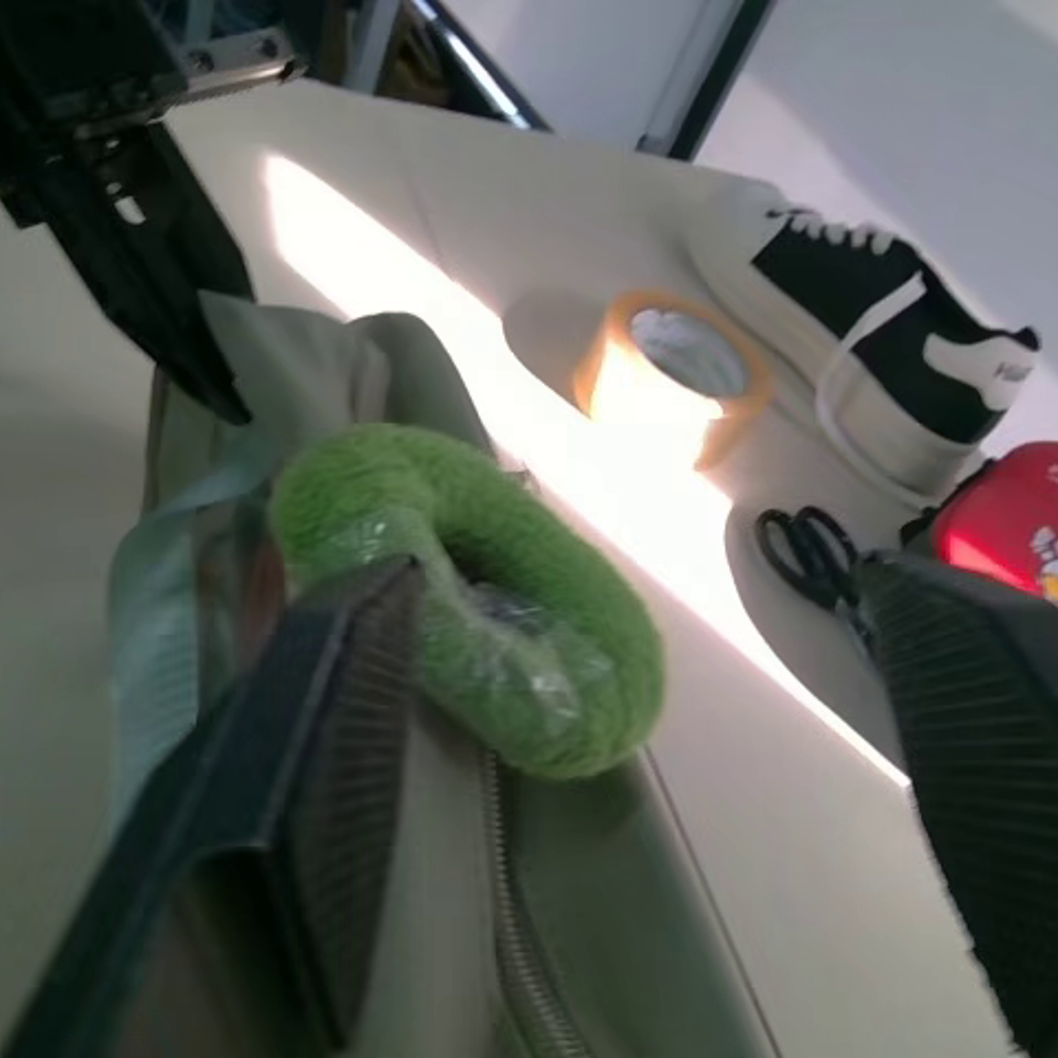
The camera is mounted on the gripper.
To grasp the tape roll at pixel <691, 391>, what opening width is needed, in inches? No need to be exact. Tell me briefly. Width-wise, the tape roll at pixel <691, 391> comes in at 4 in.
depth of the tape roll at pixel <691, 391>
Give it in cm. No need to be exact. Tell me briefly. The distance from the camera to the tape roll at pixel <691, 391> is 45 cm.
